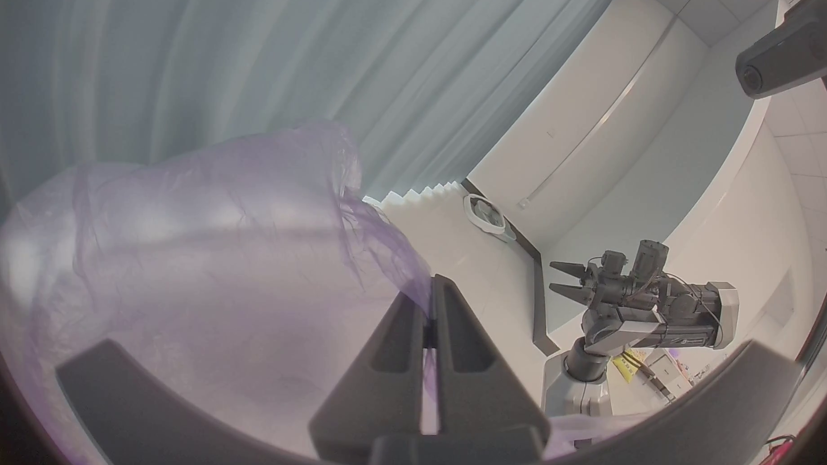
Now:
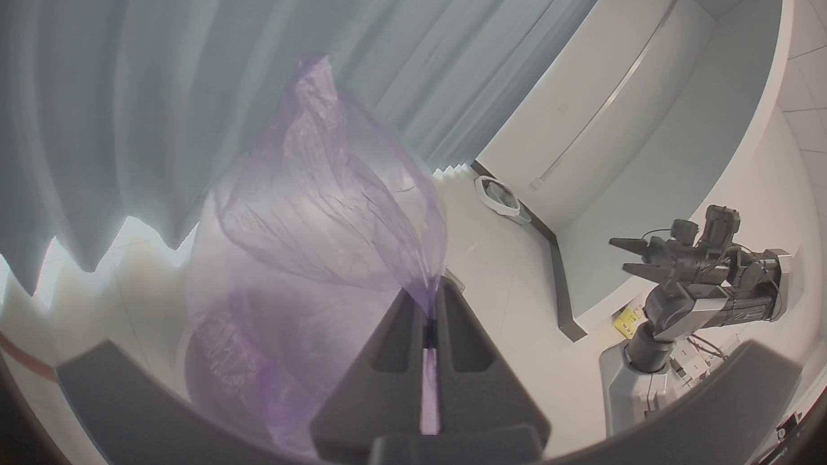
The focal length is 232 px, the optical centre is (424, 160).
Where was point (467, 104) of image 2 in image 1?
[454, 130]
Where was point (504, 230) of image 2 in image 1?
[488, 247]
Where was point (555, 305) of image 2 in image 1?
[531, 321]
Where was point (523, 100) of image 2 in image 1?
[514, 123]
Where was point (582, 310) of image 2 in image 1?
[555, 326]
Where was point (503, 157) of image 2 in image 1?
[491, 178]
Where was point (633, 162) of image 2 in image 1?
[618, 185]
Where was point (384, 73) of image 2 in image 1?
[374, 111]
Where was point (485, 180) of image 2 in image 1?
[474, 198]
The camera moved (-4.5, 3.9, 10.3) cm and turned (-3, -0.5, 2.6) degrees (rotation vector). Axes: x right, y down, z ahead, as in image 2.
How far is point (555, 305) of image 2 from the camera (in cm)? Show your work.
Match in image 1: (531, 321)
Lens distortion: too large to triangulate
Depth ~ 106.6 cm
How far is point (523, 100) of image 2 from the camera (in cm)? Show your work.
Match in image 1: (514, 123)
Lens distortion: small
With the camera's turn undone = (514, 123) rotated by (3, 0.5, -2.6) degrees = (515, 106)
Disparity in x = 515 - 523 = -8 px, too small to triangulate
Depth ~ 191.0 cm
